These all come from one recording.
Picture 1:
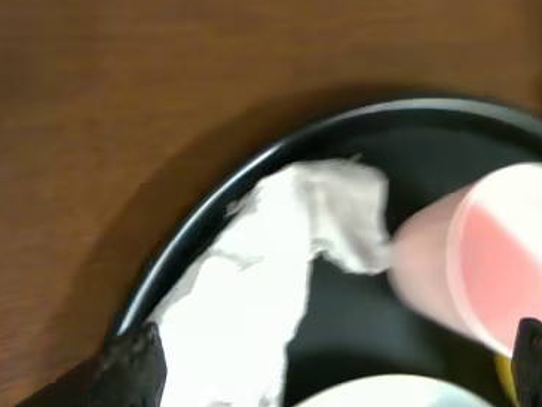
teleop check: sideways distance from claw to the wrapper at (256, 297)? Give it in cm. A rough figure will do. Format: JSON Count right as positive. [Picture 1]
{"right_cm": -4}
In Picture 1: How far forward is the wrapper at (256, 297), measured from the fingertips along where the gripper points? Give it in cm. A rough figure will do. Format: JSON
{"result_cm": 10}
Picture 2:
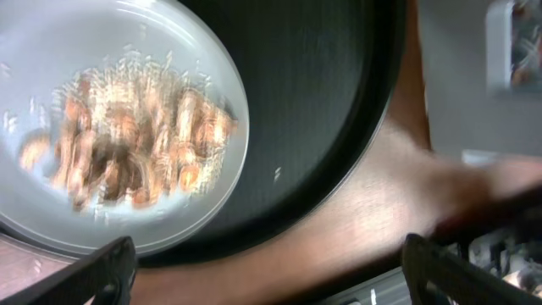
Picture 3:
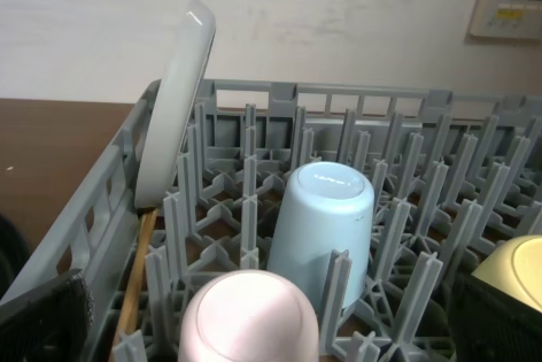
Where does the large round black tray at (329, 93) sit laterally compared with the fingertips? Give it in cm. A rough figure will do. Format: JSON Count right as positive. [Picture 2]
{"right_cm": 5}
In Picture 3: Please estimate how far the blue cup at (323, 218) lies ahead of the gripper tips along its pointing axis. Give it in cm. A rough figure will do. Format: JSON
{"result_cm": 12}
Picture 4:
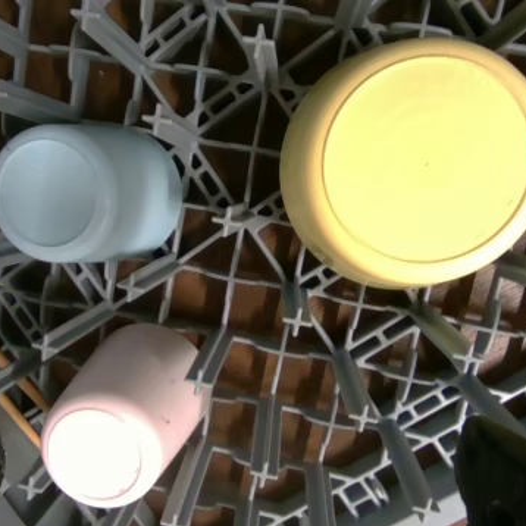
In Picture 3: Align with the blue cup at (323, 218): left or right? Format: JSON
{"result": "right"}
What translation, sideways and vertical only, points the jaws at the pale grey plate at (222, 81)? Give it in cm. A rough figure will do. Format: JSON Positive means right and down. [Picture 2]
{"right_cm": -4, "down_cm": -3}
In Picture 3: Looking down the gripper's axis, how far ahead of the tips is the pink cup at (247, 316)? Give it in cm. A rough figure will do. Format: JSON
{"result_cm": 4}
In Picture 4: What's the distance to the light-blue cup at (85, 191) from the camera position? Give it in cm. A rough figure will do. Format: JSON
{"result_cm": 20}
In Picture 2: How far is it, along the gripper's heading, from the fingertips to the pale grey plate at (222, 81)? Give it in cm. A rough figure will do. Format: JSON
{"result_cm": 15}
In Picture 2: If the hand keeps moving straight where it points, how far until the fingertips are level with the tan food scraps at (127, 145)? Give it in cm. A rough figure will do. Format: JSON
{"result_cm": 10}
